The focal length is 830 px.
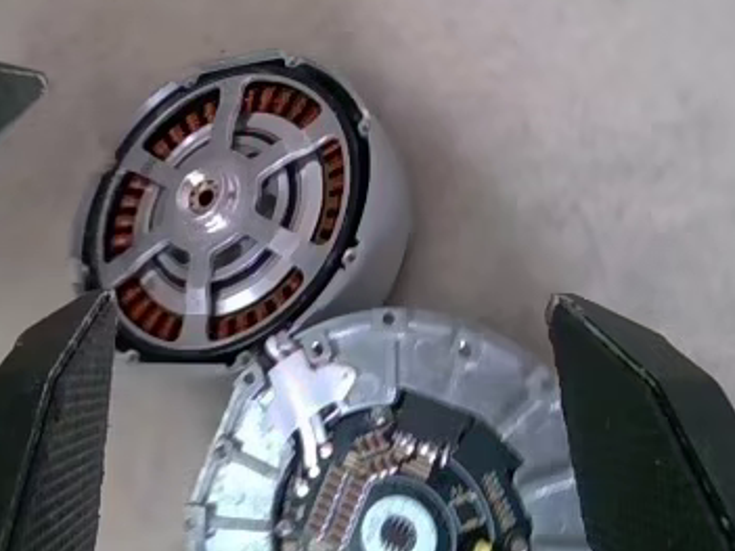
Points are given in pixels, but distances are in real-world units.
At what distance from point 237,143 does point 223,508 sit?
3.62 inches

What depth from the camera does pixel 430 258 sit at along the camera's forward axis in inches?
8.23

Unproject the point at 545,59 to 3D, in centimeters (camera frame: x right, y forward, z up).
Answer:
(4.5, 21.5, 5.5)

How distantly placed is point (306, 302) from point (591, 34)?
99 mm

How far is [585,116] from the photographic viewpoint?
0.21 meters

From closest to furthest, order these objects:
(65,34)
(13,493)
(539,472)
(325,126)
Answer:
(13,493)
(539,472)
(325,126)
(65,34)

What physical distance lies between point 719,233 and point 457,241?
5.6 centimetres

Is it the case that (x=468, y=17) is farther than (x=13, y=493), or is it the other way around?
(x=468, y=17)

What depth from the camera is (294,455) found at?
17.2 cm

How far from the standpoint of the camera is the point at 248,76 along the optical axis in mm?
214

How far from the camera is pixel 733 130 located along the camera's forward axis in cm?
19.1

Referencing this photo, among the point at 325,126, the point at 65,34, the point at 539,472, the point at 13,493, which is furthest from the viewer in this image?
the point at 65,34

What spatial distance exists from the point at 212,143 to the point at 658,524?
15.7 centimetres

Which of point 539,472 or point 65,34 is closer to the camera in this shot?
point 539,472

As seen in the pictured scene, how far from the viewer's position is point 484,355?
0.541 ft

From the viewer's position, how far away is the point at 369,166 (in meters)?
0.19

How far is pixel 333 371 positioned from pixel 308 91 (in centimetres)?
7.4

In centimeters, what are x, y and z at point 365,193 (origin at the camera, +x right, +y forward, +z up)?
(-0.1, 19.2, 1.9)

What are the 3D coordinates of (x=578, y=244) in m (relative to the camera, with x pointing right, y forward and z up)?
(0.047, 0.197, 0.008)

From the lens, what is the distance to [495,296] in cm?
20.0

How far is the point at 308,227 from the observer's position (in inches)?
7.72

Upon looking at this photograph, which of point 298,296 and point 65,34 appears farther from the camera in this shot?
point 65,34

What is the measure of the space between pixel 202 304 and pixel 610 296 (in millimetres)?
92
